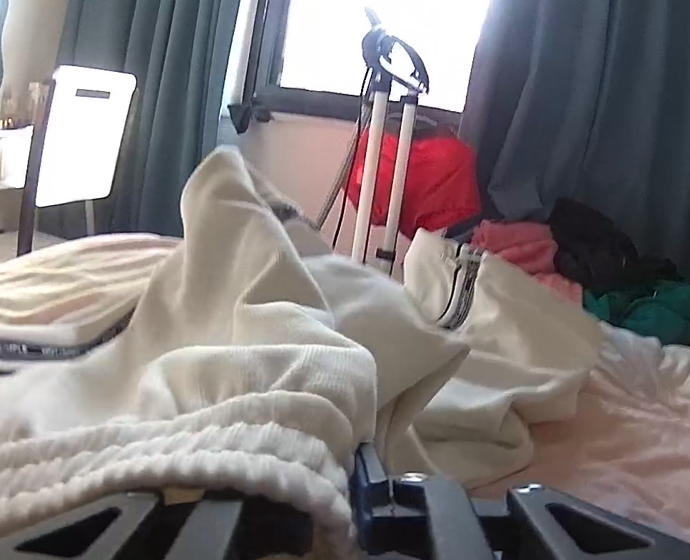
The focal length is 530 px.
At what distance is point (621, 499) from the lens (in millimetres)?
307

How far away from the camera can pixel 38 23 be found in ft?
5.169

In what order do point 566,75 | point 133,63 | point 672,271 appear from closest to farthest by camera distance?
1. point 672,271
2. point 566,75
3. point 133,63

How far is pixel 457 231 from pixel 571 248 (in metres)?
0.321

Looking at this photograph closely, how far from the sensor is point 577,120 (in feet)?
4.732

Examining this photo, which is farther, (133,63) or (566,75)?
(133,63)

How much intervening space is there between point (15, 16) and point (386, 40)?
1374 mm

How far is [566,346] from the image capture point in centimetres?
45.6

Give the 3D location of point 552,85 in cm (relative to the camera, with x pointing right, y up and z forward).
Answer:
(61.9, 59.6, 143.7)

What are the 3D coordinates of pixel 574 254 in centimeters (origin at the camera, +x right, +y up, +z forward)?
(61.0, 7.7, 132.2)

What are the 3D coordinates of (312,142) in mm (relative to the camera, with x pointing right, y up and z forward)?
(-104, 460, 1724)

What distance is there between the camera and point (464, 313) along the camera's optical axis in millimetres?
515

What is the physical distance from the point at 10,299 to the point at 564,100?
152.7 centimetres

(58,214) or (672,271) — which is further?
(58,214)

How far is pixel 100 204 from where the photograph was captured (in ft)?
5.642

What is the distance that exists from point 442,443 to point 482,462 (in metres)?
0.030

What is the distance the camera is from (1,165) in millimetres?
1203

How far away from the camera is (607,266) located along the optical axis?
1.214 meters

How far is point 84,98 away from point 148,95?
0.557m

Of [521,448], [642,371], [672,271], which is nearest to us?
[521,448]

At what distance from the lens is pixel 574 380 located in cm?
39.1

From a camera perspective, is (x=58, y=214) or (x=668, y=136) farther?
(x=58, y=214)

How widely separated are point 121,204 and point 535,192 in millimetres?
1365
